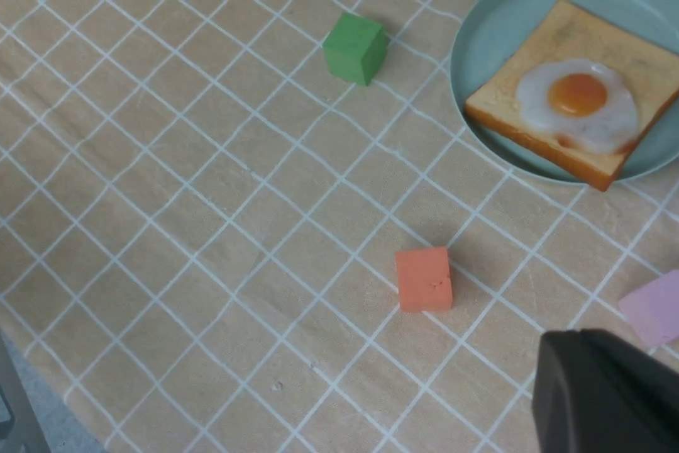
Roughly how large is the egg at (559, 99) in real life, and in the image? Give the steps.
Physical size ≈ 8.2 cm
Edges: (516, 90), (637, 116)
Size in the image = √((637 − 516)² + (116 − 90)²) = 124 px
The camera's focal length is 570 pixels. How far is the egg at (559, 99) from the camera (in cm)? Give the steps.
Distance = focal length × physical size / size in the image = 570 × 8.2 / 124 = 37.7 cm
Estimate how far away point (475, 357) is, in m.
0.385
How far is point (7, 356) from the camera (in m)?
0.456
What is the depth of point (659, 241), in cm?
39.2
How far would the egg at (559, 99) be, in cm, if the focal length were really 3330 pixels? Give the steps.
Distance = focal length × physical size / size in the image = 3330 × 8.2 / 124 = 220.2 cm
